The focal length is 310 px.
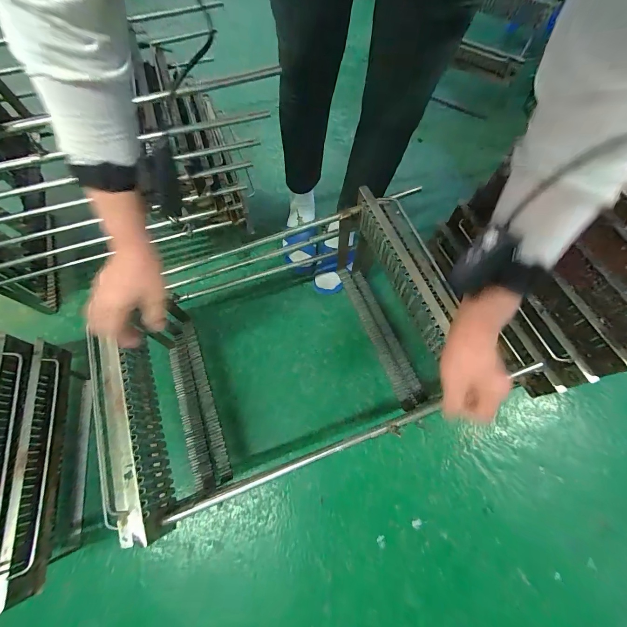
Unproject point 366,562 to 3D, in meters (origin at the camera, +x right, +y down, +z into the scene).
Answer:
(0.111, 0.518, 0.641)

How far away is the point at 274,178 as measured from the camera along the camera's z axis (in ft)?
3.471

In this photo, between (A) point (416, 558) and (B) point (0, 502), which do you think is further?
(A) point (416, 558)

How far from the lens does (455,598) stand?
607mm

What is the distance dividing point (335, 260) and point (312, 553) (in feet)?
2.270

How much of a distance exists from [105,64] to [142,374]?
1.350 feet

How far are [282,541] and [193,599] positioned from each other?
194 mm

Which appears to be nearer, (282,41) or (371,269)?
(282,41)

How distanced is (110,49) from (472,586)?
97.9cm

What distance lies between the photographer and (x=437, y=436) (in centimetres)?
73.7

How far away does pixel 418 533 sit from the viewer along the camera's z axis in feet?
2.147

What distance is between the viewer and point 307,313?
864mm

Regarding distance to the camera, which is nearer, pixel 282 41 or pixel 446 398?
pixel 446 398

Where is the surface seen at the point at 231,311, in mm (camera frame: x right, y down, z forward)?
(-230, -6, 869)

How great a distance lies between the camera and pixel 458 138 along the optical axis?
1166 mm

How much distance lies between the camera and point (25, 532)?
0.491 m

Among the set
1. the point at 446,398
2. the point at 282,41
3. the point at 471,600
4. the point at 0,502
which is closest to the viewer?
the point at 446,398

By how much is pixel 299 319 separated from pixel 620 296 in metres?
0.646

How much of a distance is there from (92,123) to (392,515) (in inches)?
32.28

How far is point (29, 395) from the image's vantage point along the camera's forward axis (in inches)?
21.69

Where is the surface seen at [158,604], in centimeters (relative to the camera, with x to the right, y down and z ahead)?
(-30.6, 57.7, 61.1)

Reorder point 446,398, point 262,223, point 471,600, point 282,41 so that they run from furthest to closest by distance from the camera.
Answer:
point 262,223
point 471,600
point 282,41
point 446,398

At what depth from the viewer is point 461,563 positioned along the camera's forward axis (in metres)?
0.628
